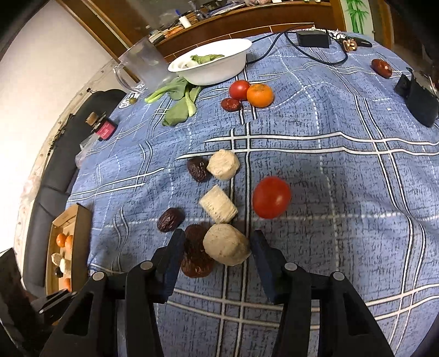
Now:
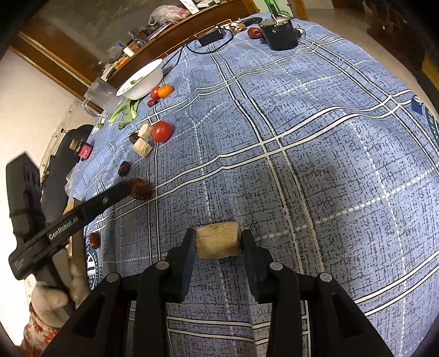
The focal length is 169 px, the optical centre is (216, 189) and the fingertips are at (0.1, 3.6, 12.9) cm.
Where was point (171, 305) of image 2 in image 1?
out of view
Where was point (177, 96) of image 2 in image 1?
[294, 123]
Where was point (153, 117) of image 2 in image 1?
[240, 140]
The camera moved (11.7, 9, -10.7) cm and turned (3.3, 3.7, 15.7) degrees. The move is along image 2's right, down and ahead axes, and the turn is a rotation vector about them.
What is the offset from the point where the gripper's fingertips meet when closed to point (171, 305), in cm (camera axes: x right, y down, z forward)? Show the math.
In image 1: out of view, so can't triangulate
Depth ≈ 13.8 cm
Right of the camera ≈ -4.6 cm
Down from the camera ≈ 11.8 cm
Offset = (right, down, depth) - fingertips = (-4.6, 11.8, 13.8) - (0.1, 3.6, 12.9) = (-4.7, 8.2, 0.9) cm
If I closed now, would that point be between the fingertips? no
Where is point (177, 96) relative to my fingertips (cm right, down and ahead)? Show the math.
In image 1: (294, 123)
Lens distortion: too large to triangulate
Depth ≈ 25.9 cm
Right of the camera ≈ -6.9 cm
Down from the camera ≈ -16.3 cm
Offset = (right, down, depth) - fingertips = (-6.9, -16.3, 25.9) - (0.1, 3.6, 12.9) = (-7.0, -19.9, 13.0) cm
If I closed now, would that point be between the fingertips? no
